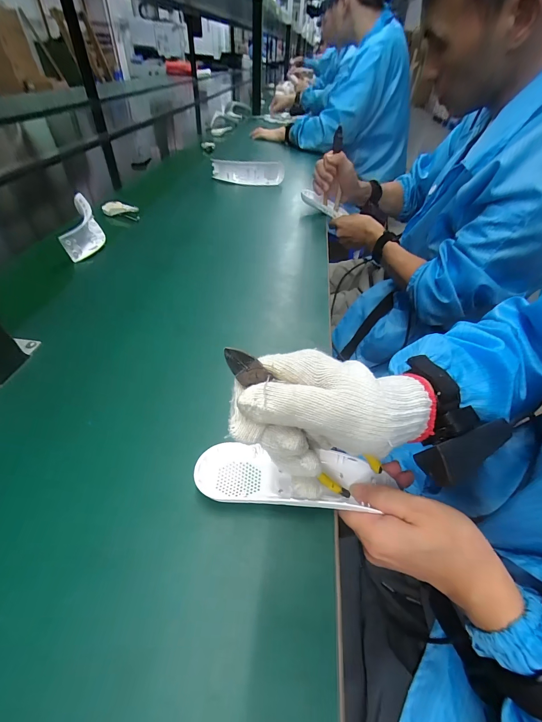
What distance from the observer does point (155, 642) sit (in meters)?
0.333

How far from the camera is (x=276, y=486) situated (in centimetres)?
24.8

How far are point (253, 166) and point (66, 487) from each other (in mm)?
892

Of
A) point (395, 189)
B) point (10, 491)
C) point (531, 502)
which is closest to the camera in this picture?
point (531, 502)

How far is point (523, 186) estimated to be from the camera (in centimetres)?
45.8

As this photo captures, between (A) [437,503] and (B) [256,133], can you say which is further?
(B) [256,133]

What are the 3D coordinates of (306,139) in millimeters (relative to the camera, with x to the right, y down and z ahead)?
(143, -838, 1287)

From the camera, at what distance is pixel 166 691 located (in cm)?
29.9

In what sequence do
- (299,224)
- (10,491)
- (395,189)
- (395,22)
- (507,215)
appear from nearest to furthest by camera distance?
(10,491), (507,215), (299,224), (395,189), (395,22)

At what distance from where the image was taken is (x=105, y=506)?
1.290 feet

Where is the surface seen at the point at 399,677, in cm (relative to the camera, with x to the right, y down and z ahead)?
(13.6, 33.8, 28.1)

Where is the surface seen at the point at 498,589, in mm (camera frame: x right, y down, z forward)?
(154, 156, 184)

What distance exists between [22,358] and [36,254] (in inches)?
10.50

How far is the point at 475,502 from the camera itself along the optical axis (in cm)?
28.8

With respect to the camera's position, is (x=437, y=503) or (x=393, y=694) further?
(x=393, y=694)

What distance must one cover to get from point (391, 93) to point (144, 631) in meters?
1.609

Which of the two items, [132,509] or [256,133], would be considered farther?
[256,133]

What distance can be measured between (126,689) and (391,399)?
0.417 metres

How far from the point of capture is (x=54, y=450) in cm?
39.5

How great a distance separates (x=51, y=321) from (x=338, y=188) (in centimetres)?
64.2

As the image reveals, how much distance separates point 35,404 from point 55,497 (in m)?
0.124

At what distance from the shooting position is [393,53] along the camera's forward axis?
1102mm

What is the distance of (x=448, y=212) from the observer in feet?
1.850
